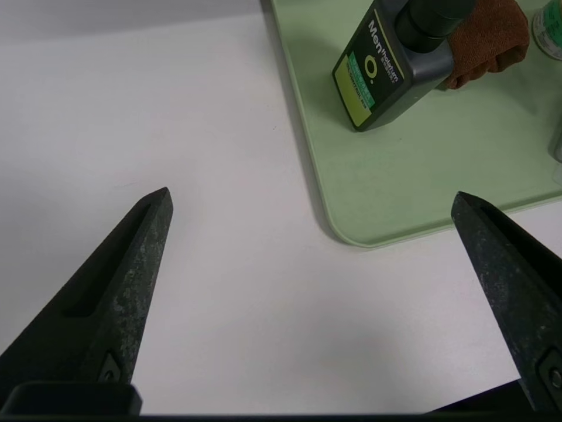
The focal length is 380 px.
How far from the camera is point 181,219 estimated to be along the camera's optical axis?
0.298 m

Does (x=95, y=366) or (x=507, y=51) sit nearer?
(x=95, y=366)

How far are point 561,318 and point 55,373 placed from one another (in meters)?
0.095

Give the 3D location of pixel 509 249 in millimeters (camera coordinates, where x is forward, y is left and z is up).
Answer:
(94, -57, -10)

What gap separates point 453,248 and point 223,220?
7.97 inches

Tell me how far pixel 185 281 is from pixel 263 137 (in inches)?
5.25

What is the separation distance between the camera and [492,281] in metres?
0.102

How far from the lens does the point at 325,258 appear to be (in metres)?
0.311

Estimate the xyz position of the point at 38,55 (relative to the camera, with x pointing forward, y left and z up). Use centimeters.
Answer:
(30.0, 19.4, 12.5)

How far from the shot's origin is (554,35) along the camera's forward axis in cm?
35.9

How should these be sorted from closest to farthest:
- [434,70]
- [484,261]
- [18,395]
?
[18,395]
[484,261]
[434,70]

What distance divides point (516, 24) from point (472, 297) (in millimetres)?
227

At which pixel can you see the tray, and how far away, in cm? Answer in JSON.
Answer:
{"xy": [370, 244], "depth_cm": 31.7}

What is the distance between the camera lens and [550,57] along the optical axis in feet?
1.243

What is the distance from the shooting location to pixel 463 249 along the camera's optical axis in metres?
0.332

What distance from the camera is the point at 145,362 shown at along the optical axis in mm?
277

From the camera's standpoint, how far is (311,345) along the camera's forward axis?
11.76 inches

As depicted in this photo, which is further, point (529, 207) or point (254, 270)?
point (529, 207)
